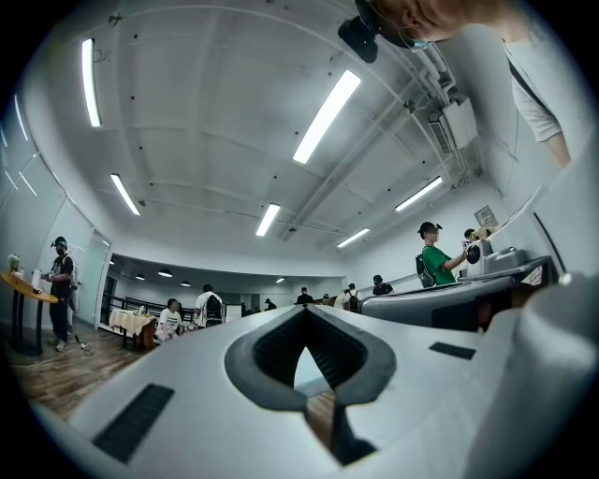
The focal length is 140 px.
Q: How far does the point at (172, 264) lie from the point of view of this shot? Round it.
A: I'd say 294 centimeters.
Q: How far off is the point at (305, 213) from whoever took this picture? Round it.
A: 383 centimeters from the camera.
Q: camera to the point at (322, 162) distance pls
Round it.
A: 256 centimeters, roughly.
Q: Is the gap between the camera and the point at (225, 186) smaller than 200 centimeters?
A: no
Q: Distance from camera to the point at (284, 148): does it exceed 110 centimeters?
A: yes
